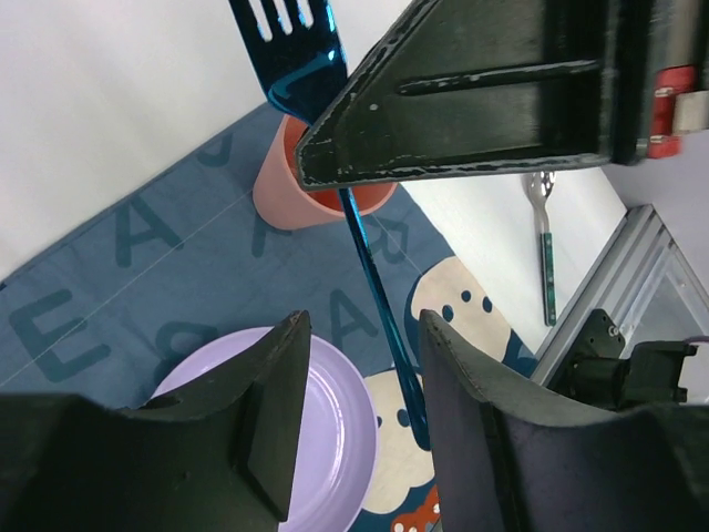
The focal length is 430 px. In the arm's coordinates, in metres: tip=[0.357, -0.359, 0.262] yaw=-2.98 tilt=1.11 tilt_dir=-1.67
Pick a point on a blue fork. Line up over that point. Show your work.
Blue fork: at (299, 65)
Spot straight below the gripper: (237, 334)
Error right in the image ≈ -0.035 m, after correcting for the viewing angle (in raw pixels, the point is right of the landing spot)
Error up in the image ≈ 0.063 m
Image right, in the arm's axes = (cos(yaw), sin(yaw)) = (cos(-2.98), sin(-2.98)) = (-0.987, -0.161)
Image up, in the arm's axes = (-sin(yaw), cos(yaw)) = (0.161, -0.987)
Move = error right × image right + error up × image up = -0.035 × (-0.987, -0.161) + 0.063 × (0.161, -0.987) = (0.045, -0.057) m
Goal = tip + move = (0.357, -0.359) + (0.045, -0.057) = (0.402, -0.416) m
Length of the move = √(0.045² + (-0.057)²) = 0.073 m
Lined up to begin with (within 0.02 m)? 0.073 ≥ 0.02, so no
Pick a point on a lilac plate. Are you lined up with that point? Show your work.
Lilac plate: at (336, 460)
Spot straight below the gripper: (237, 334)
Error right in the image ≈ 0.091 m
Error up in the image ≈ -0.111 m
Image right, in the arm's axes = (cos(yaw), sin(yaw)) = (cos(-2.98), sin(-2.98)) = (-0.987, -0.161)
Image up, in the arm's axes = (-sin(yaw), cos(yaw)) = (0.161, -0.987)
Move = error right × image right + error up × image up = 0.091 × (-0.987, -0.161) + (-0.111) × (0.161, -0.987) = (-0.108, 0.095) m
Goal = tip + move = (0.357, -0.359) + (-0.108, 0.095) = (0.249, -0.264) m
Length of the move = √((-0.108)² + 0.095²) = 0.144 m
Lined up (within 0.02 m)? 0.144 ≥ 0.02, so no
